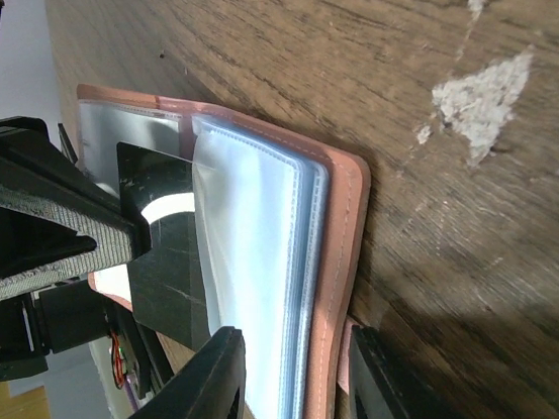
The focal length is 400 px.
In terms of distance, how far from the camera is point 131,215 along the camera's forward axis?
15.9 centimetres

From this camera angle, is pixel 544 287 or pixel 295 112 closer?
pixel 544 287

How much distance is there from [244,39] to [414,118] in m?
0.065

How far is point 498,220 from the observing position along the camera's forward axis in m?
0.063

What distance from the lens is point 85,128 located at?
174mm

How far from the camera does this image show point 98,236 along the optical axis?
0.154 meters

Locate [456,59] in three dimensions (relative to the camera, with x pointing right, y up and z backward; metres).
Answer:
(0.029, 0.025, -0.064)

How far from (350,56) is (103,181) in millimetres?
130

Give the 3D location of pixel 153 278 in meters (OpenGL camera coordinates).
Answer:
(-0.055, -0.030, -0.172)

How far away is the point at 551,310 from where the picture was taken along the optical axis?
0.194ft

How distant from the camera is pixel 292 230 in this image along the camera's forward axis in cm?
9.6

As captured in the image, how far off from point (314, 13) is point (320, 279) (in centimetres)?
6.3

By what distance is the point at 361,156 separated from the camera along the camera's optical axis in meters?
0.086

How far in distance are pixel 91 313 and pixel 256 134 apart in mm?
347

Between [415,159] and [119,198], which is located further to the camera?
[119,198]

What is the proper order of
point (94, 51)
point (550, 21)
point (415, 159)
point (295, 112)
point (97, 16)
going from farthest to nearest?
point (94, 51) → point (97, 16) → point (295, 112) → point (415, 159) → point (550, 21)

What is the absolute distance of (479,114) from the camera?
6.2cm

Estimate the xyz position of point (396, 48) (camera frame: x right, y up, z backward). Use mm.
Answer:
(22, 30, -73)

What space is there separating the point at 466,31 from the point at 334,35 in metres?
0.032

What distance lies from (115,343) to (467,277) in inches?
15.67

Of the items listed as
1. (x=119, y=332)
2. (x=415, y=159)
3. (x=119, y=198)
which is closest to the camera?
(x=415, y=159)

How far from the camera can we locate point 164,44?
0.555 ft

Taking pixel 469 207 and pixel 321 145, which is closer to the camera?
pixel 469 207
